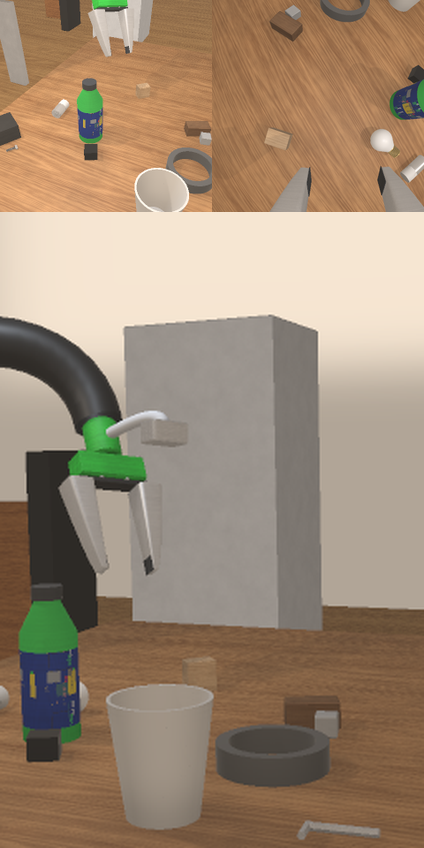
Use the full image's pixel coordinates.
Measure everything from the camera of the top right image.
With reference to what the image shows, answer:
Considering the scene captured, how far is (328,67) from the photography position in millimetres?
290

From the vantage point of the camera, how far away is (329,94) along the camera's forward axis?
0.284 metres

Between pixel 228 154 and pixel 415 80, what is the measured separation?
366mm

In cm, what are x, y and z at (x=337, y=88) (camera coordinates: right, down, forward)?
(3.3, -3.0, 28.6)

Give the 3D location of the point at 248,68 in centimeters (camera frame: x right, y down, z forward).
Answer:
(-12.6, -6.6, 28.5)

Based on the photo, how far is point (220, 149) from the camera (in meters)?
0.267

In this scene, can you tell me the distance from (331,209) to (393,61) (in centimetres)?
29.5

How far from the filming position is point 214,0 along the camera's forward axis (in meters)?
0.302

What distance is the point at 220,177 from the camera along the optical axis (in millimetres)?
261

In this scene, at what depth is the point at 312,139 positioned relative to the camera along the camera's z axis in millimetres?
275

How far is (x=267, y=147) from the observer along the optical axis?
0.271 metres

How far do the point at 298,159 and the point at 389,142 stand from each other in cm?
14.7

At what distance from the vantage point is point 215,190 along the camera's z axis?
0.257 meters

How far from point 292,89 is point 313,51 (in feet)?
0.255

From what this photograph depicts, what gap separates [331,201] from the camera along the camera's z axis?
26.3cm

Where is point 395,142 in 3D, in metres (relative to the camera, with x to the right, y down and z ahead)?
(0.137, 0.065, 0.278)
